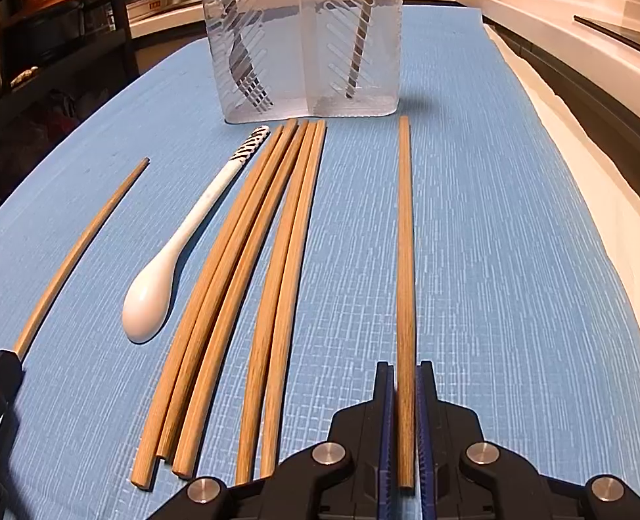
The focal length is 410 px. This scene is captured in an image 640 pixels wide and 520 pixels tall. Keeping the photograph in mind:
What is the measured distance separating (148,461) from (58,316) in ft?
0.343

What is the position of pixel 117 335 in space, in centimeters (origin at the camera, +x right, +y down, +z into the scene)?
(-9.0, 3.1, 16.0)

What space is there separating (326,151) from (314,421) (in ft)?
0.578

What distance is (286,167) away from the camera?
23.4 cm

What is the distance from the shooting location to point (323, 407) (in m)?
0.124

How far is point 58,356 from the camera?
0.155 m

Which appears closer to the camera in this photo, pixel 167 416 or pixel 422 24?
pixel 167 416

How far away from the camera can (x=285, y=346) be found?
14.1cm

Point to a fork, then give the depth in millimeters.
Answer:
[248, 79], 286 millimeters

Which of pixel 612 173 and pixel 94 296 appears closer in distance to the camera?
pixel 94 296

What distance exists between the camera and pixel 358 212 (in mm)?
198

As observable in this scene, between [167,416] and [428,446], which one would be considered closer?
[428,446]

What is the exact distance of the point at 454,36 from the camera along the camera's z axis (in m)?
0.471

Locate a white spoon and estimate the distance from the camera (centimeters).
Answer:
[149,309], 15.6 centimeters

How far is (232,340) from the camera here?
0.493ft

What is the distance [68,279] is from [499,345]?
217 millimetres

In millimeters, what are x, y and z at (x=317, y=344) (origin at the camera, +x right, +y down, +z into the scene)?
(-1, 30, 143)

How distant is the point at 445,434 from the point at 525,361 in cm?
5.9

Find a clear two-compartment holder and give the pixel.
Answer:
(303,20)

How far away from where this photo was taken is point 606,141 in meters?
0.246
